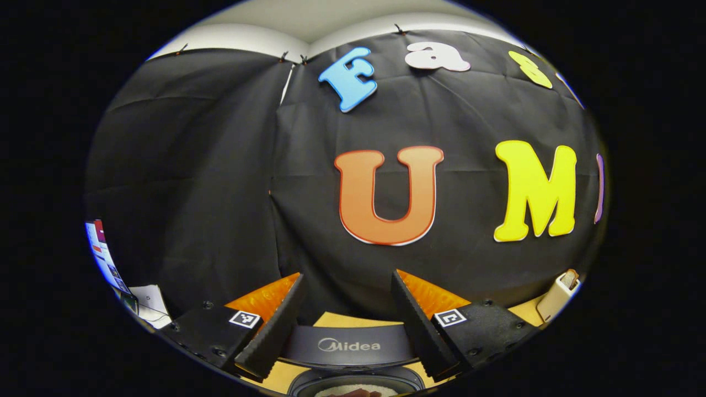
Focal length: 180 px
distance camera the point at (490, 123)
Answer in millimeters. 300 mm.
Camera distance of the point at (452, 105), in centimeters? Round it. 36 cm.
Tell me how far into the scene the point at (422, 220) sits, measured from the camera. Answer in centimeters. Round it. 42 cm.
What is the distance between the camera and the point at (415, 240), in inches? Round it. 16 in.
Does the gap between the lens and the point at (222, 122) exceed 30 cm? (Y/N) Y.
